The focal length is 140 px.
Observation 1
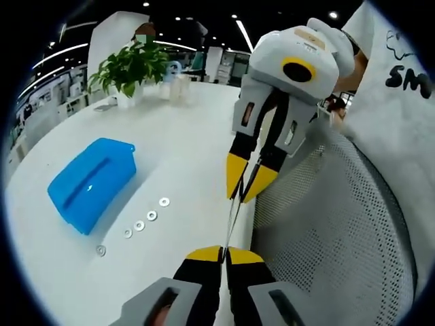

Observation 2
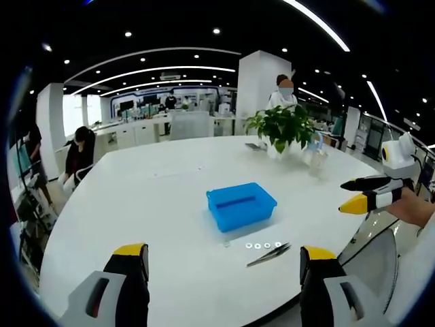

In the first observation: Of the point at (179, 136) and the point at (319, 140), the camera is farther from the point at (179, 136).
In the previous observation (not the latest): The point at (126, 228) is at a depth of 157 millimetres.
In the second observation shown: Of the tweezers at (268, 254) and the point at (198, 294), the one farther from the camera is the tweezers at (268, 254).
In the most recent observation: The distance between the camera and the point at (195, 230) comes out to 344 millimetres.
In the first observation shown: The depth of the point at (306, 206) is 177 millimetres.
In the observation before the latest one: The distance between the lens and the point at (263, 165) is 135 millimetres.
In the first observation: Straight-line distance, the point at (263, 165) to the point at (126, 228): 194 millimetres.
